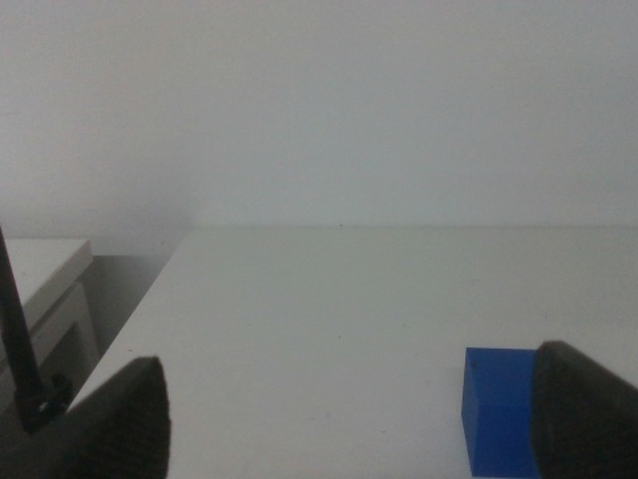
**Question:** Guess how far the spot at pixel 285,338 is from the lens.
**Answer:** Maybe 47.2 cm.

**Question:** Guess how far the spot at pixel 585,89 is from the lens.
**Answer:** Maybe 57.6 cm.

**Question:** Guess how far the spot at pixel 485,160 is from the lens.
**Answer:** Maybe 61.7 cm.

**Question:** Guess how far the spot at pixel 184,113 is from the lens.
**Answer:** Maybe 62.8 cm.

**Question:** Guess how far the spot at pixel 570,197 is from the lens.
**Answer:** Maybe 62.5 cm.

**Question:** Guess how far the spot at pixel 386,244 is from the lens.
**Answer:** Maybe 62.8 cm.

